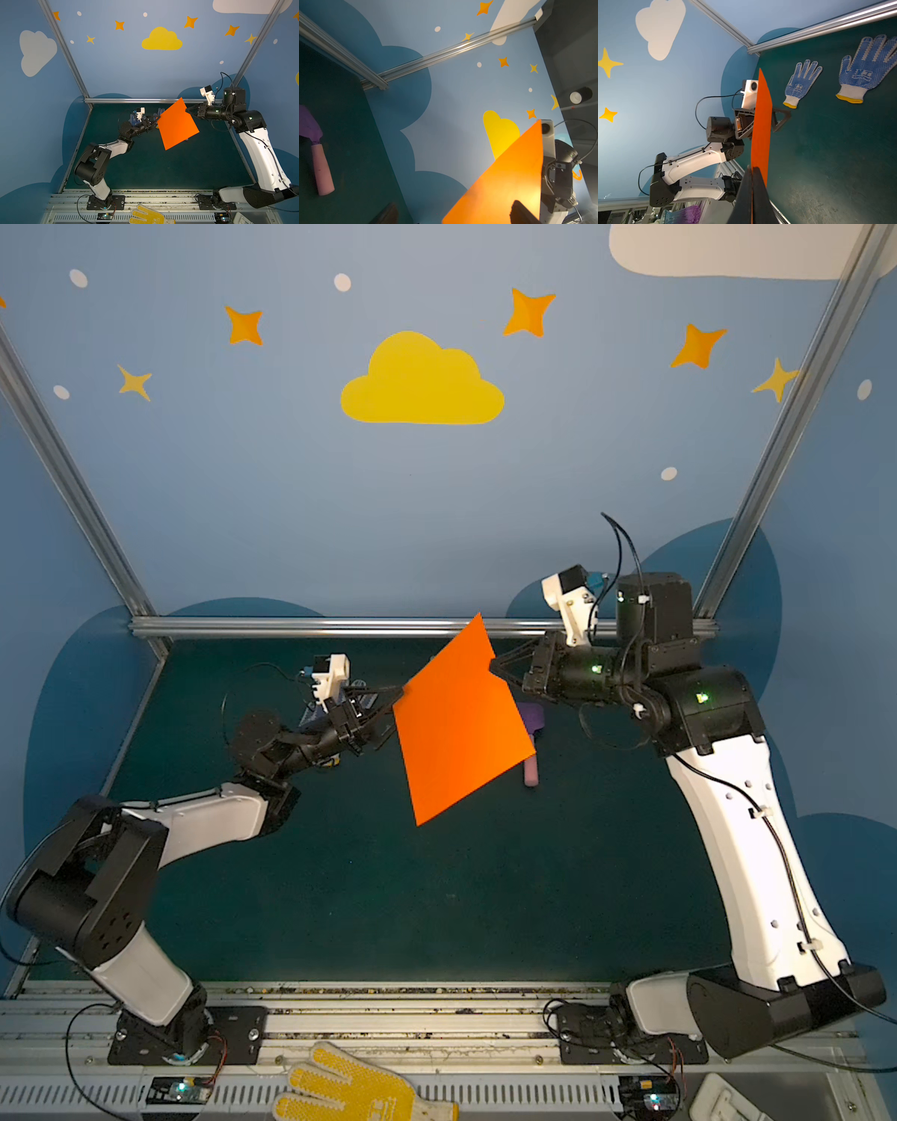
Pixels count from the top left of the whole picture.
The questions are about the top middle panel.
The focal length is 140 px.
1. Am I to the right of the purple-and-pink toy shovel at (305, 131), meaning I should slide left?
Yep
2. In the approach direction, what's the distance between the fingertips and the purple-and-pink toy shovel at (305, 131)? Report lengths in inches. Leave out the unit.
7.1
